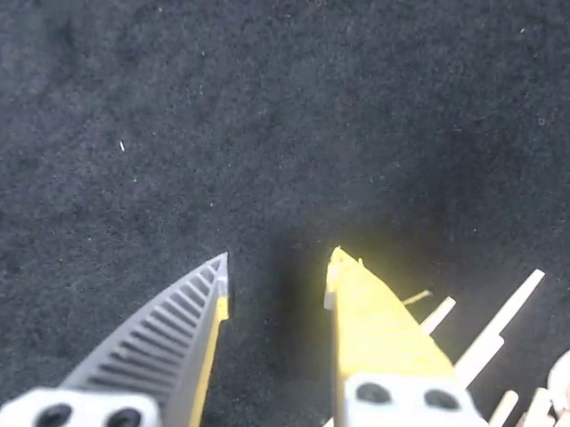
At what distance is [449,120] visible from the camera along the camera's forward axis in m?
0.156

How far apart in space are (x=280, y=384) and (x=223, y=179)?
93 mm

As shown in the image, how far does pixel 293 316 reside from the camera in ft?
0.550

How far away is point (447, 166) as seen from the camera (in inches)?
6.31

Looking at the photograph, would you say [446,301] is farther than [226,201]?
Yes

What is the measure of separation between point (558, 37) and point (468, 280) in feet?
0.330

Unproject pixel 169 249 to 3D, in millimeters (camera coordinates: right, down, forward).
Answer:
(-40, 16, 155)

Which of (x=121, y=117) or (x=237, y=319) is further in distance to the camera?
(x=237, y=319)

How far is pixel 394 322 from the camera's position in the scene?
0.099 m

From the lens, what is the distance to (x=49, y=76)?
13.7 cm

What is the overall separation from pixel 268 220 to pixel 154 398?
89 mm

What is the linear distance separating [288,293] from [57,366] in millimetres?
97

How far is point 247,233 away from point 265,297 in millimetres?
28

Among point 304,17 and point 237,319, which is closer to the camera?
point 304,17

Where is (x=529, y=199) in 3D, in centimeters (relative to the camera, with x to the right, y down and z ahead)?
(10.5, -0.3, 16.7)

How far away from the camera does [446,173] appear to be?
0.161 m

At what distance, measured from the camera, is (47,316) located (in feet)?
0.514

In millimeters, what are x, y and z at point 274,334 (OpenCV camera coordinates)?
(0, 53, 169)

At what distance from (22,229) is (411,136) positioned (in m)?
0.149

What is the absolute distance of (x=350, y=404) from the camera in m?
0.073

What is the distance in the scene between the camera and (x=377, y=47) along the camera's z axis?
14.6 centimetres
